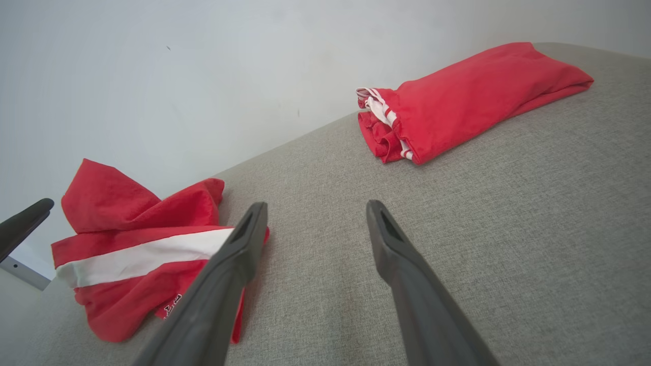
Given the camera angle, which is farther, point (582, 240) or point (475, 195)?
point (475, 195)

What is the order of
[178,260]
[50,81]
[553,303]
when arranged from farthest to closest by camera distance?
[50,81], [178,260], [553,303]

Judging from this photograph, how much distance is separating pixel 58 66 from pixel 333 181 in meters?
0.696

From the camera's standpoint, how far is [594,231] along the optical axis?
13.8 centimetres

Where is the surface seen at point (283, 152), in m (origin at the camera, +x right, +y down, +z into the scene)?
(-0.066, -0.047, 0.399)

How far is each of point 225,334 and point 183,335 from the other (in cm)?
1.4

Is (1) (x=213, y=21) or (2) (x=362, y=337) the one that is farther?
(1) (x=213, y=21)

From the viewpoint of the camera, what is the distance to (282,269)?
0.687 ft

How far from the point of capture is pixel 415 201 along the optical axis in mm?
205

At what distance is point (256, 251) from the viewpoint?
0.288 ft

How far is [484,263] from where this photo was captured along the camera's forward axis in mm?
151

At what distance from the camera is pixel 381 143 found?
261mm

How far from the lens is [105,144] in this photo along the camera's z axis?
0.614 meters

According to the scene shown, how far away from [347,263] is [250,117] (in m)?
0.482

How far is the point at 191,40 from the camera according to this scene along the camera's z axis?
491mm

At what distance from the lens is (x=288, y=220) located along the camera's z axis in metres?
0.250

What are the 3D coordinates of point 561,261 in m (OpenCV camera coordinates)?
(0.134, 0.045, 0.135)

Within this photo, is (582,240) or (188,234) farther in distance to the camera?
(188,234)

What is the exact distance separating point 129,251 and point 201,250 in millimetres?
85

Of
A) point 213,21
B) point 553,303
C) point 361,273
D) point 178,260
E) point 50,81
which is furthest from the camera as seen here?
point 50,81

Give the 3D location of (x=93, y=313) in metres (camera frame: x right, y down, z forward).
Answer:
(-0.221, 0.126, 0.226)

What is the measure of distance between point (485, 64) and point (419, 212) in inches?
7.76

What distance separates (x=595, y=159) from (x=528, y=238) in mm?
84
